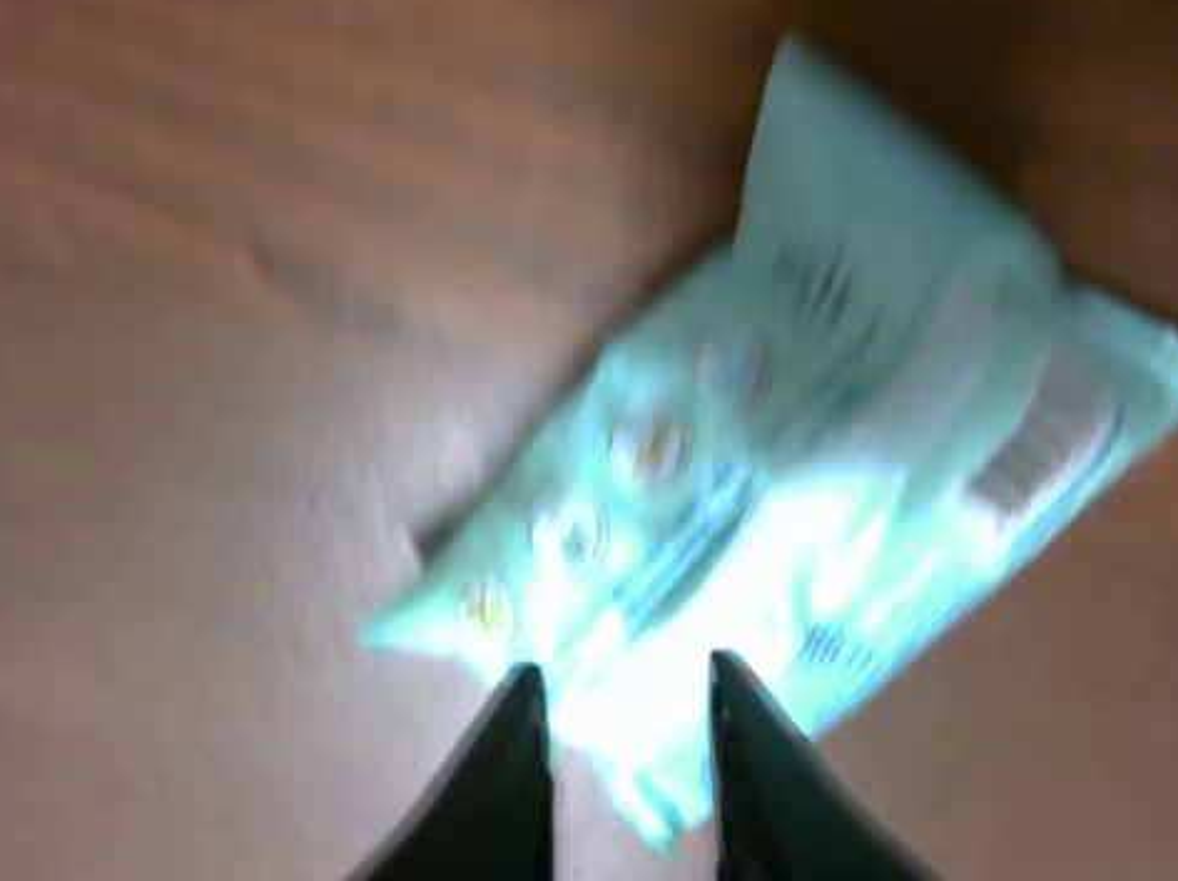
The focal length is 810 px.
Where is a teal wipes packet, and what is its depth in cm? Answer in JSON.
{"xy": [875, 399], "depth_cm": 12.7}
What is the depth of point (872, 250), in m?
0.124
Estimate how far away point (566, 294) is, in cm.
13.9
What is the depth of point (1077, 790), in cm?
16.1
